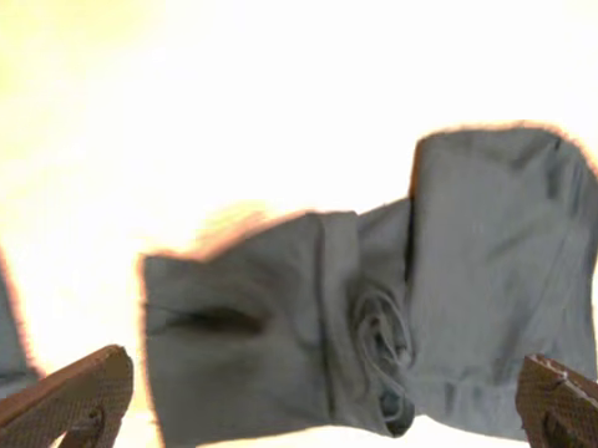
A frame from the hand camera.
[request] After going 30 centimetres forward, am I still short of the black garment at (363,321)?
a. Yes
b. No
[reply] b
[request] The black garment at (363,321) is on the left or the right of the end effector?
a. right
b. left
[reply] a
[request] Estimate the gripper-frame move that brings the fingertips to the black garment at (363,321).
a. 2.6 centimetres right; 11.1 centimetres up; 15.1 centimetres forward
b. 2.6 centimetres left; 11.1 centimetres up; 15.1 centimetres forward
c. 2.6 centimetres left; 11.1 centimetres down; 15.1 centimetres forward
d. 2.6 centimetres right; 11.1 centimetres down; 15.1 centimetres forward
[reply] d
